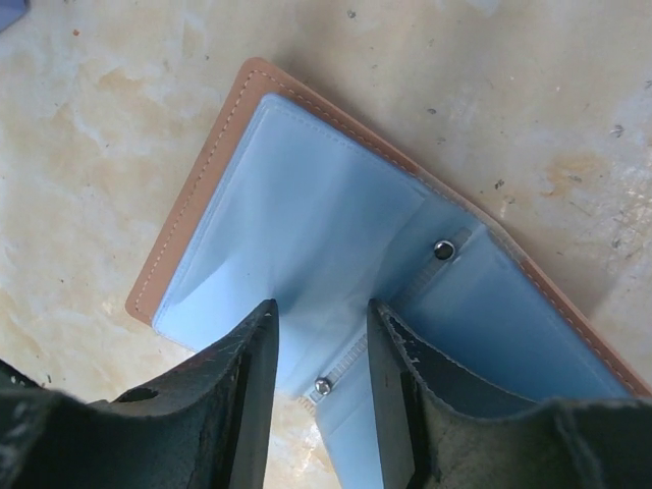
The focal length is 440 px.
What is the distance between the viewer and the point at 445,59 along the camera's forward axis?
0.397 feet

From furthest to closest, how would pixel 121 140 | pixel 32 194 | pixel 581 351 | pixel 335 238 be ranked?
pixel 32 194, pixel 121 140, pixel 335 238, pixel 581 351

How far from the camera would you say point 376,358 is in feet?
0.399

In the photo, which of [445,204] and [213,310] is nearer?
[445,204]

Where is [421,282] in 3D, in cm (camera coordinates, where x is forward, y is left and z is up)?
(13.6, -3.0, -1.2)

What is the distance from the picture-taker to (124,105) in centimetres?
16.6

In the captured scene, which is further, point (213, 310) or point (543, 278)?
point (213, 310)

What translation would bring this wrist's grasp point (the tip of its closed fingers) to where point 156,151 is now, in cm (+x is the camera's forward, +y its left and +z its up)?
(1.9, 6.3, 5.7)

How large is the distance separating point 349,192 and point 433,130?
0.030 meters

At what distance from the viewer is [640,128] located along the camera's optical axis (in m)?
0.109

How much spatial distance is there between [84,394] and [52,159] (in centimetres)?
12.5

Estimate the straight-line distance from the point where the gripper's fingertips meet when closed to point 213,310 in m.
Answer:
0.039

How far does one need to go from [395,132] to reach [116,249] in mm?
131

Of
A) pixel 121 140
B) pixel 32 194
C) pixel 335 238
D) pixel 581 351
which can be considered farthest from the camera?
pixel 32 194

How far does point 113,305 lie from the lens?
0.203m

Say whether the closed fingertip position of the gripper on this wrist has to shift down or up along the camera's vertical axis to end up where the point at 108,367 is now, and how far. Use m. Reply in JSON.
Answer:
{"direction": "down", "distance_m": 0.039}

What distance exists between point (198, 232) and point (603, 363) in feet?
0.403

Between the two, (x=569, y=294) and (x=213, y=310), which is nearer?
(x=569, y=294)

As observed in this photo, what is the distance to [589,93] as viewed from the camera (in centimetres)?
11.1

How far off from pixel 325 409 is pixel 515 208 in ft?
0.318

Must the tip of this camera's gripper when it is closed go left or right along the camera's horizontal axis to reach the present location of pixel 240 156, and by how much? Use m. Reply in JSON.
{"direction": "left", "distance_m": 0.025}

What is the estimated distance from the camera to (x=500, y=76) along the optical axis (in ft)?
0.385

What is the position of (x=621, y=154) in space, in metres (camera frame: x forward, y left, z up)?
(0.112, -0.077, 0.023)

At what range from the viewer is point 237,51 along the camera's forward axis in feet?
0.468

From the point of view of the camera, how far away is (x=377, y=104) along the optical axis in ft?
0.432

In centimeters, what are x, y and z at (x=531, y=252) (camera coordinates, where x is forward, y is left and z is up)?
(12.8, -6.1, -0.2)

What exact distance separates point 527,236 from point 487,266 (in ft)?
0.054
